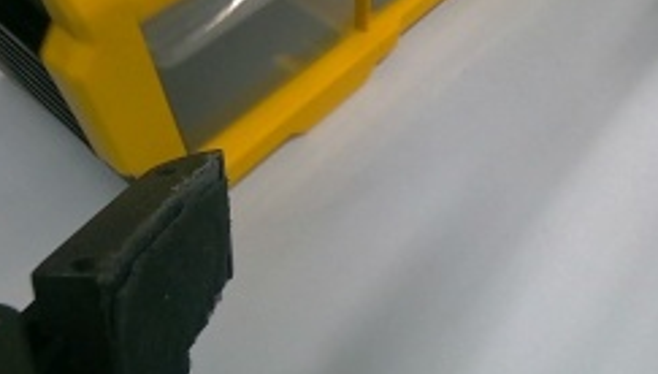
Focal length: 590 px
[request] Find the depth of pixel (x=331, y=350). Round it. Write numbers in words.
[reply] twenty-five centimetres
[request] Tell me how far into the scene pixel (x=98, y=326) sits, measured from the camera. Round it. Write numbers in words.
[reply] seven centimetres
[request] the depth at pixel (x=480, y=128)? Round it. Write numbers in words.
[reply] thirty-one centimetres
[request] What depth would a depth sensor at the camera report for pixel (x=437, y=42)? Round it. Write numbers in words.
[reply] thirty-four centimetres
